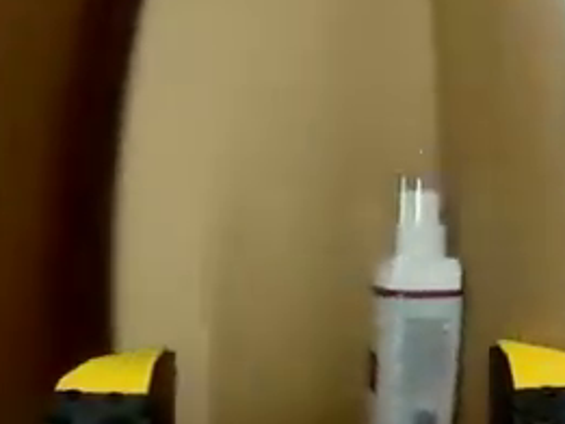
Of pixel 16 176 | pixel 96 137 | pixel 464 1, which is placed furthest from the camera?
pixel 96 137

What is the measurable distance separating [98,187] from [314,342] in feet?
0.33

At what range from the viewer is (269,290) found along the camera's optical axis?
16.6cm

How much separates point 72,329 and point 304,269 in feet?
0.30

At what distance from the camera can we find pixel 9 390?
113mm

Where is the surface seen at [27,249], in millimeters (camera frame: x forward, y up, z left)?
(129, -14, 81)

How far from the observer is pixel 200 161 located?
168 millimetres

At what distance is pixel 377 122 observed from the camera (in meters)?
0.17

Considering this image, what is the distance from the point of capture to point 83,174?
0.532 ft

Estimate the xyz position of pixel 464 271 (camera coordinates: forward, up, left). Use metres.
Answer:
(0.147, -0.022, -0.061)

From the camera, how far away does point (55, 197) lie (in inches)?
5.72

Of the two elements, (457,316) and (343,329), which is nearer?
(457,316)

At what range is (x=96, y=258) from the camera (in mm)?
163

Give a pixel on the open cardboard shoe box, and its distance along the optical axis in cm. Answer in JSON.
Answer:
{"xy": [273, 176], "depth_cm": 16.9}

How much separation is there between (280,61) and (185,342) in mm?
113

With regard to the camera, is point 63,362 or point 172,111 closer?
point 63,362

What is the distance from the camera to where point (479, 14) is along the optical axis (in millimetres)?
133

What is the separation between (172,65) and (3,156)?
79 mm
